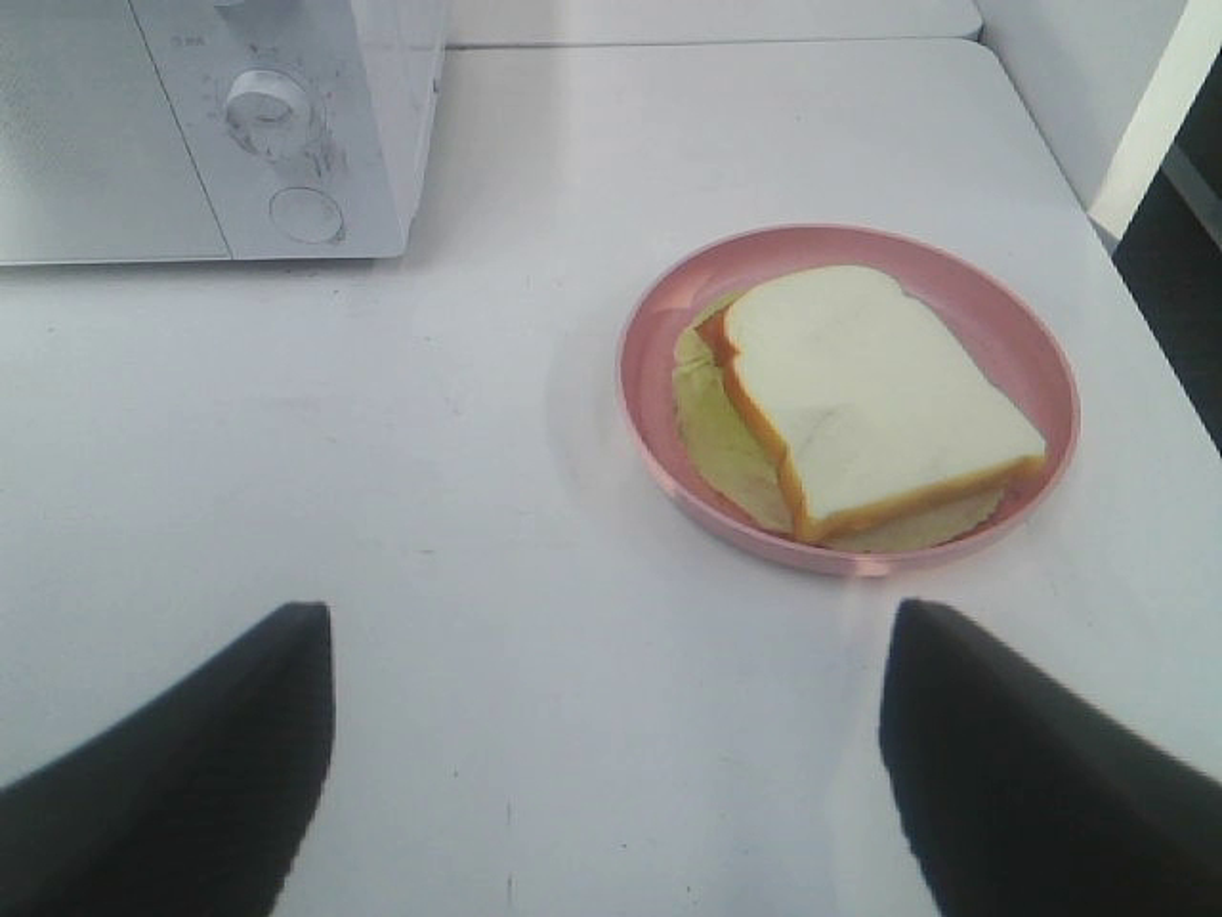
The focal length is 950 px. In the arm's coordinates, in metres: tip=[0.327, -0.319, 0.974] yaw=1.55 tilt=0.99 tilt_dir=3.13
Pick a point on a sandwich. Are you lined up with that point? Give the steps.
Sandwich: pixel (858, 404)
Where the gripper would land if lowered straight down: below the image
Gap right in the image ≈ 0.108 m
Gap up in the image ≈ 0.196 m
Image right, in the arm's axes = (cos(yaw), sin(yaw)) = (cos(1.55), sin(1.55)) = (0.021, 1.000)
Image up, in the arm's axes = (-sin(yaw), cos(yaw)) = (-1.000, 0.021)
Move = gap right × image right + gap up × image up = 0.108 × (0.021, 1.000) + 0.196 × (-1.000, 0.021) = (-0.194, 0.112) m
New position = tip + move = (0.327, -0.319) + (-0.194, 0.112) = (0.133, -0.207) m
Length of the move = √((-0.194)² + 0.112²) = 0.224 m
Lined up (within 0.02 m)? 0.224 ≥ 0.02, so no
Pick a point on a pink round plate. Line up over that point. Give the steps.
Pink round plate: pixel (657, 411)
Where the gripper would land if lowered straight down: below the image
Gap right in the image ≈ 0.026 m
Gap up in the image ≈ 0.224 m
Image right, in the arm's axes = (cos(yaw), sin(yaw)) = (cos(1.55), sin(1.55)) = (0.021, 1.000)
Image up, in the arm's axes = (-sin(yaw), cos(yaw)) = (-1.000, 0.021)
Move = gap right × image right + gap up × image up = 0.026 × (0.021, 1.000) + 0.224 × (-1.000, 0.021) = (-0.223, 0.031) m
New position = tip + move = (0.327, -0.319) + (-0.223, 0.031) = (0.104, -0.288) m
Length of the move = √((-0.223)² + 0.031²) = 0.225 m
Lined up already (within 0.02 m)? 0.225 ≥ 0.02, so no
